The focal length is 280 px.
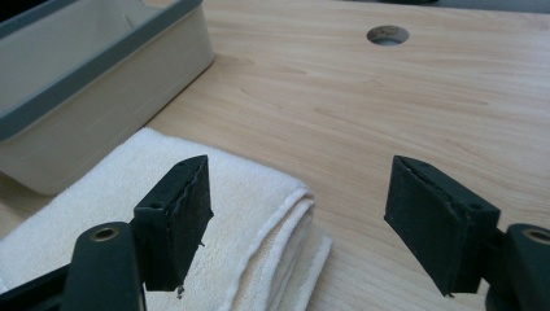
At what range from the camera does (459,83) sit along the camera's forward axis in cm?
27.1

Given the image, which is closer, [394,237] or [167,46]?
[394,237]

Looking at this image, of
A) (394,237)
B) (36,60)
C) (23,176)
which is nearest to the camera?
(394,237)

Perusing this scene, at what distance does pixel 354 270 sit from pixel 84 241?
0.156m

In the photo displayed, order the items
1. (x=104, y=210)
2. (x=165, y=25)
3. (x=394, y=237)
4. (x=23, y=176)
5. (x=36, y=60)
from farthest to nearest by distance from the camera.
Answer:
(x=36, y=60), (x=165, y=25), (x=23, y=176), (x=394, y=237), (x=104, y=210)

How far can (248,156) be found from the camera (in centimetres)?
24.9

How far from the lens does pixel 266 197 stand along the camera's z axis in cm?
15.5

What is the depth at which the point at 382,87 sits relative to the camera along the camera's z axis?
28.3 cm

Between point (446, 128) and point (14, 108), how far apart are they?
1.073 ft

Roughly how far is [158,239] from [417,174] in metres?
0.072

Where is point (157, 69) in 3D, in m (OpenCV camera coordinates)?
(-0.118, -0.087, 0.285)

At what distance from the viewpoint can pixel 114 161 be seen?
0.611 ft

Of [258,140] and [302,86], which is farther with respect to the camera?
[302,86]

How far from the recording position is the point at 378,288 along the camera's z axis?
0.167 m

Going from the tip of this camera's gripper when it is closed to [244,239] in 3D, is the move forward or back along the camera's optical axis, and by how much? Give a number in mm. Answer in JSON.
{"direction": "forward", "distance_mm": 34}

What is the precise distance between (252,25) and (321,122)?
23.5 cm

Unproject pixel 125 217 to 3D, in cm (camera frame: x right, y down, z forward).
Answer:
(-8.6, 3.6, 16.1)

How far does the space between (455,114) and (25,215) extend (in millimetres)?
385

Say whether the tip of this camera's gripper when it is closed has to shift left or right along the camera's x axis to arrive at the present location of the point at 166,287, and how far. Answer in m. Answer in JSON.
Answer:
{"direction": "left", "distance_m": 0.035}

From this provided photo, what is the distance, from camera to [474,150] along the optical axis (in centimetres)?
21.9

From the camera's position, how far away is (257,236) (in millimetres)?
142

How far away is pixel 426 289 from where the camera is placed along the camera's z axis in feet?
0.534

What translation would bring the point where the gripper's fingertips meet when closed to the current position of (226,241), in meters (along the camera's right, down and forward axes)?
(-0.034, 0.039, 0.037)

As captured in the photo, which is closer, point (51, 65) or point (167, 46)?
point (167, 46)

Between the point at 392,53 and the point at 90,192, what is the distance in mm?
318

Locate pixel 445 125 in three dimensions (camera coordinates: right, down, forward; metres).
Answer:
(0.146, -0.026, 0.240)

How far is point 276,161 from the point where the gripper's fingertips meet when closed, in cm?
12.9
